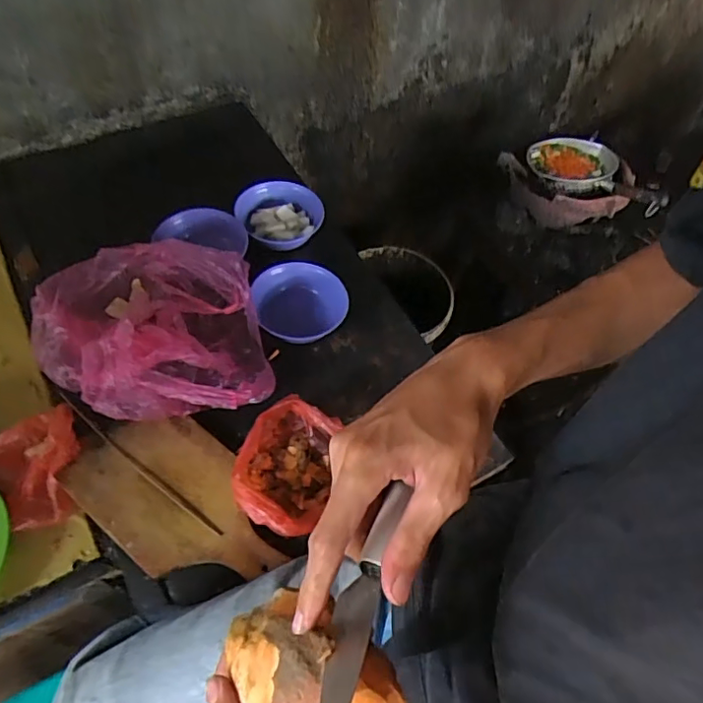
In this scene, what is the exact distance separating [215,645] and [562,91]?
175.6 centimetres

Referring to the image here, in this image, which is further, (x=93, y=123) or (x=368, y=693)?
(x=93, y=123)

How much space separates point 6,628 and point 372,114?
1.262m

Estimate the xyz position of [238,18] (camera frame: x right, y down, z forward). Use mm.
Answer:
(-224, -661, 1098)

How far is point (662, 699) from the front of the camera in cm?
25.0

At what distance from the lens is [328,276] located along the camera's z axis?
0.863 metres

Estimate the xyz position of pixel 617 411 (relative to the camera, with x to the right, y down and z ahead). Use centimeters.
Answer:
(15.5, 3.5, 32.1)

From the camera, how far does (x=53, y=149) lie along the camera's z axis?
1.019 meters

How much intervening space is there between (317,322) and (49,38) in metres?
0.647

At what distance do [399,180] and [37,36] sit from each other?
3.037 ft

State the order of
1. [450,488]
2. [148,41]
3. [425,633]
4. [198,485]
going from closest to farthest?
[450,488]
[425,633]
[198,485]
[148,41]

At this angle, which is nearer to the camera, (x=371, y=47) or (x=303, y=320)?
(x=303, y=320)

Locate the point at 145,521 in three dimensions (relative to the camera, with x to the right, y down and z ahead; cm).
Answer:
(-24.5, 20.2, 65.8)

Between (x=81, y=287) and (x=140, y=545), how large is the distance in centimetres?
39.0

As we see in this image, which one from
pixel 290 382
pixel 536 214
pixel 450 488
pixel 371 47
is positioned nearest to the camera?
pixel 450 488

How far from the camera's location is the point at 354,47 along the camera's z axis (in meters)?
1.199

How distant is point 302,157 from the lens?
1362 millimetres

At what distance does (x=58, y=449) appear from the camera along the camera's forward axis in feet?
2.240

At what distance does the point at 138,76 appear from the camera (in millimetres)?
1024

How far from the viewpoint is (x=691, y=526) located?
23.6 centimetres

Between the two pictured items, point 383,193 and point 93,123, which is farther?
point 383,193

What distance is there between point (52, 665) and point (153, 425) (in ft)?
1.513

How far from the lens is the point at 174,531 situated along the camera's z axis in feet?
2.138
